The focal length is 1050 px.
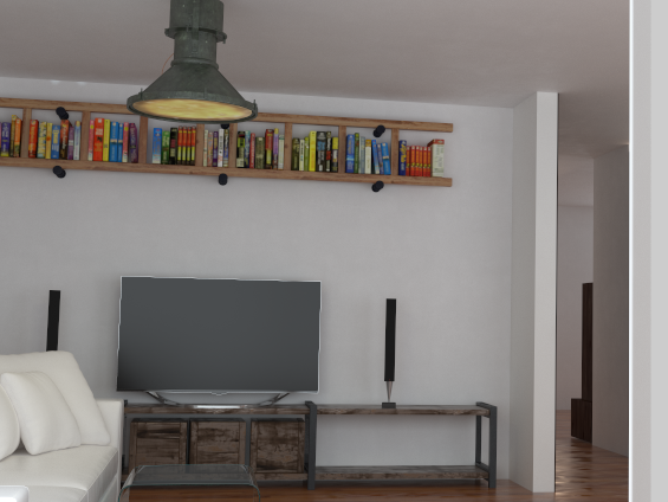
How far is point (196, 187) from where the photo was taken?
685 centimetres

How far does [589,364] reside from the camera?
9.26 m

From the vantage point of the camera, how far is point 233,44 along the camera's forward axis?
5.73m

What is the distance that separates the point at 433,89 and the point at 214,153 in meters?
1.45

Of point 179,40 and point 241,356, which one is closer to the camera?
point 179,40

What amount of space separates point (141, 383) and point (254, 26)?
2.41 m

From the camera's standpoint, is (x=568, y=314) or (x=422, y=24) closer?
(x=422, y=24)

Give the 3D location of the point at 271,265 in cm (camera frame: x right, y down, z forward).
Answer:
(-40, 9, 687)

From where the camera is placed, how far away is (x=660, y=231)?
1.97 m

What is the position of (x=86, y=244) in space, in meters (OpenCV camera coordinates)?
(-1.55, -0.04, 6.75)

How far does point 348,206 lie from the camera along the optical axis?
6.95 m

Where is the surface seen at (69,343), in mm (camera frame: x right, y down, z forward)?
(-1642, 576, 6700)

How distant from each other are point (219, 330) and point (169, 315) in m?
0.32

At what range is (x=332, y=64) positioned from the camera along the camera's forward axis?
6092 millimetres

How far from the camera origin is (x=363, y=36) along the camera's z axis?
5.45 metres

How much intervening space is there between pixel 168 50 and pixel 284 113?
121 cm

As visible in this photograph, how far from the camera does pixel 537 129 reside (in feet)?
21.6

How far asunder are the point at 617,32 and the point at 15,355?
3388 millimetres

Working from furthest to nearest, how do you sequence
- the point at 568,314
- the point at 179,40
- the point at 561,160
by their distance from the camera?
1. the point at 568,314
2. the point at 561,160
3. the point at 179,40

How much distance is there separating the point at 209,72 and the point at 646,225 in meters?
2.96

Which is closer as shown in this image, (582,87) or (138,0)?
(138,0)

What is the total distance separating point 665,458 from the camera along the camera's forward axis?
1.95 metres

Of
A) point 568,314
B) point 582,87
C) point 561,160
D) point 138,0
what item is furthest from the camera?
point 568,314
